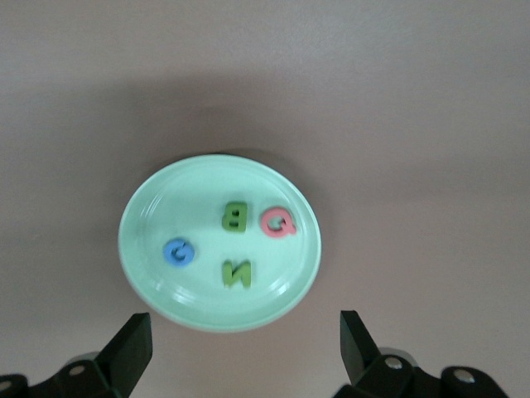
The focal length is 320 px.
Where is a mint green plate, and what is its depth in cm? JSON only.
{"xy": [180, 202], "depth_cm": 32.0}
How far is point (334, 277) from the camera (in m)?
0.362
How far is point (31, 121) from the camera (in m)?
0.289
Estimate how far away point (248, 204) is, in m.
0.322
